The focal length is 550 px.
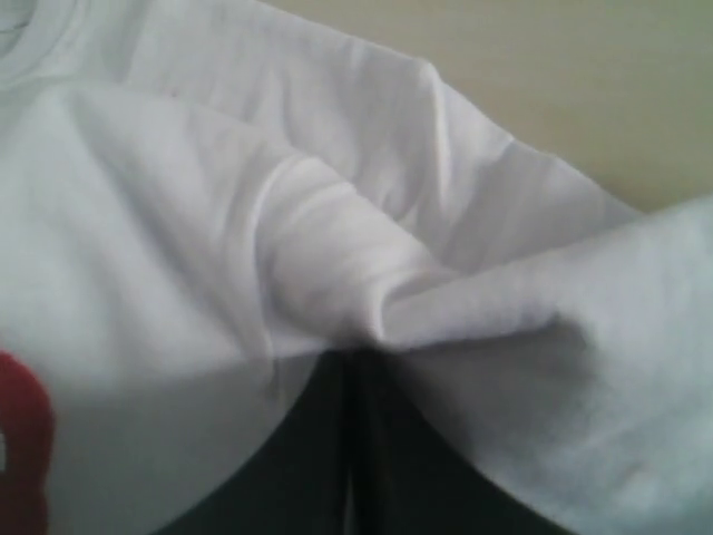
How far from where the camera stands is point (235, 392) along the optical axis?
125 mm

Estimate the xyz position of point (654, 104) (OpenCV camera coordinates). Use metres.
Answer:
(0.077, -0.036, 0.142)

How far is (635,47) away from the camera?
0.15 m

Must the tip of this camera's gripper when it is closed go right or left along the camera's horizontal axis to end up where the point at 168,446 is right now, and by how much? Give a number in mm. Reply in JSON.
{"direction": "left", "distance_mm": 43}

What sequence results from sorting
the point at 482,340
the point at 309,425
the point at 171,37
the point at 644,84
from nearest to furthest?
1. the point at 309,425
2. the point at 482,340
3. the point at 644,84
4. the point at 171,37

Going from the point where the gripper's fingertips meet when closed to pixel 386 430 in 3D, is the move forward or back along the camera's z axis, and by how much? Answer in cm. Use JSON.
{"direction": "back", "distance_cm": 3.6}

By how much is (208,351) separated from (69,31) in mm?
138

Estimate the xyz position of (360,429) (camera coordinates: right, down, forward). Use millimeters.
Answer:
(1, 32, 95)

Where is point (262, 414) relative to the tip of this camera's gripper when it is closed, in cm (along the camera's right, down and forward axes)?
(-2.2, 0.4, 0.3)

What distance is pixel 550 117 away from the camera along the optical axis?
14.7cm

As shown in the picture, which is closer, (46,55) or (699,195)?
(699,195)

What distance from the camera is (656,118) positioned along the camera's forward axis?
140 millimetres

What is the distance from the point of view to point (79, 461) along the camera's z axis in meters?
0.13

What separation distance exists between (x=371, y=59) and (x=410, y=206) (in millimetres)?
48

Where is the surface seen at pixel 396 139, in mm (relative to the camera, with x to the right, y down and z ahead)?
(11, -28, 145)

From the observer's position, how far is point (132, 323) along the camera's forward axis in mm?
132

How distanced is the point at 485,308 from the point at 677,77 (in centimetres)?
8.6

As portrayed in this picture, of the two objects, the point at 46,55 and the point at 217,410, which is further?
the point at 46,55

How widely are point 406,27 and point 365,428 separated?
12.7 centimetres

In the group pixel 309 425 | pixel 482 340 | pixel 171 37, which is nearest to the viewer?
pixel 309 425

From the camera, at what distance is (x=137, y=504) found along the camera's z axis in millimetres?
124

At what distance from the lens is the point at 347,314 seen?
11.6 centimetres

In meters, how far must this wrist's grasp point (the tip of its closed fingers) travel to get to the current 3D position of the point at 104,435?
0.06

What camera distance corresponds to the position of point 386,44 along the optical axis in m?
0.17

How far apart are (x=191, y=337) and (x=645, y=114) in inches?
4.95

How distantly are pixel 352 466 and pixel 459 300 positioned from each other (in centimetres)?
3.9
